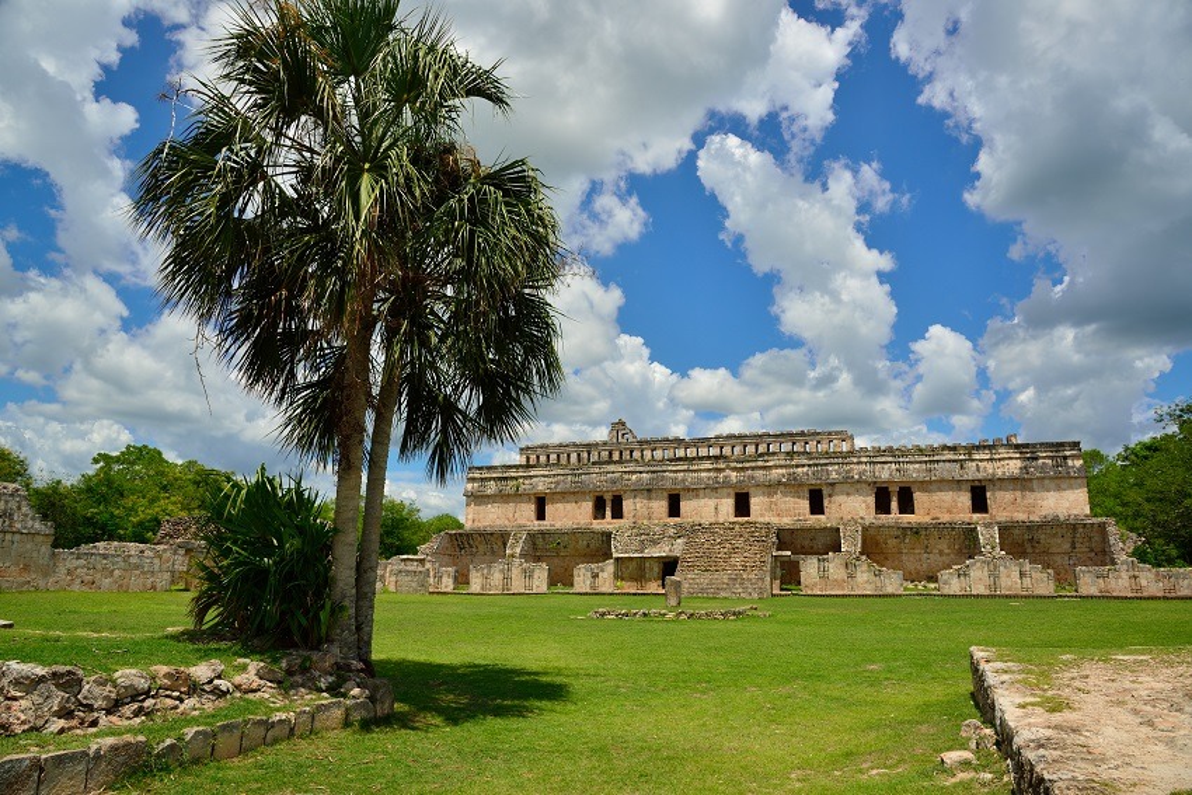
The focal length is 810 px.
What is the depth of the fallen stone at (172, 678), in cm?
532.0
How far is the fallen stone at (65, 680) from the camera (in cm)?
476.6
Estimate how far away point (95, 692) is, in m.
4.805
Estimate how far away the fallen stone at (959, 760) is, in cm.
479.3
